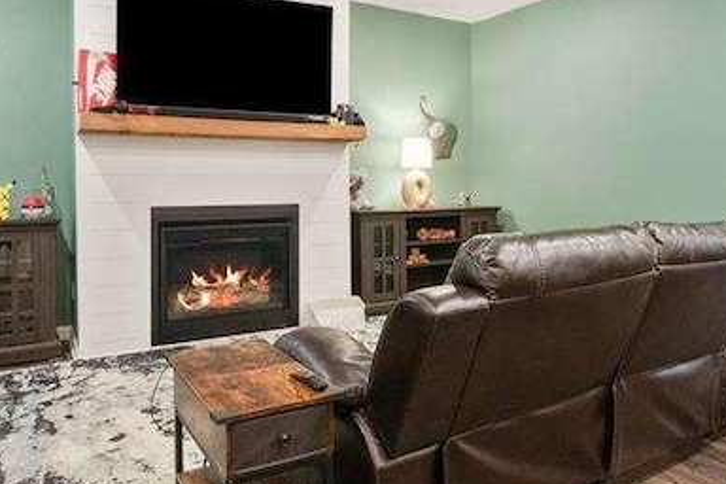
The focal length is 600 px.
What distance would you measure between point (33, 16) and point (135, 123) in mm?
1238

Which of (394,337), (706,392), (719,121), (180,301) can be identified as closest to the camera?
(394,337)

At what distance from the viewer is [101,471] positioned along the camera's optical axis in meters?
2.59

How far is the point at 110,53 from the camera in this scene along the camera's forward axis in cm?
402

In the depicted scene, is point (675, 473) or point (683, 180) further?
point (683, 180)

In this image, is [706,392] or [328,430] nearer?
[328,430]

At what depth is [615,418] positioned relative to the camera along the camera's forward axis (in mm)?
2008

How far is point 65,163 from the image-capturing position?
4538 mm

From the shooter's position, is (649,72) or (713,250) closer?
(713,250)

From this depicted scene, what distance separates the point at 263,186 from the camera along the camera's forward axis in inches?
180

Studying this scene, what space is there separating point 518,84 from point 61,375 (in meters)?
4.27

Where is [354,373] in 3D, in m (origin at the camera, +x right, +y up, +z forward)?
(-0.01, -0.37, 1.76)

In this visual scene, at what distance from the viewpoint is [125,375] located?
12.3 feet

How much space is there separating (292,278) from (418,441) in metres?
3.14

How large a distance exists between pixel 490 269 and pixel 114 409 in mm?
2415

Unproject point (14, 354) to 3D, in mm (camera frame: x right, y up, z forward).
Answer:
(-2047, -649, 4015)

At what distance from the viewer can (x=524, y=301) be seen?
60.5 inches

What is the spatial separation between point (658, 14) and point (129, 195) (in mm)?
3957

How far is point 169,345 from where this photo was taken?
14.4 feet

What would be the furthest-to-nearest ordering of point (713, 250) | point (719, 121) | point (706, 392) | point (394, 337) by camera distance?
1. point (719, 121)
2. point (706, 392)
3. point (713, 250)
4. point (394, 337)

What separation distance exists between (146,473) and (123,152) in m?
2.28

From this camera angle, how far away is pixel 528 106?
5426mm

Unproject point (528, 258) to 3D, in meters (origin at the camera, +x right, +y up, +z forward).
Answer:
(0.44, -0.04, 1.53)
